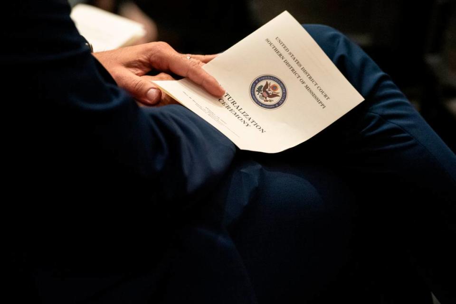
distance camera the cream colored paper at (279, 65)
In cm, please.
83.4 centimeters
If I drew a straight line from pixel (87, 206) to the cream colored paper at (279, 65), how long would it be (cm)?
27.5 centimeters
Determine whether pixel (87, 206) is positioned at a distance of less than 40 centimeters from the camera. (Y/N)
N
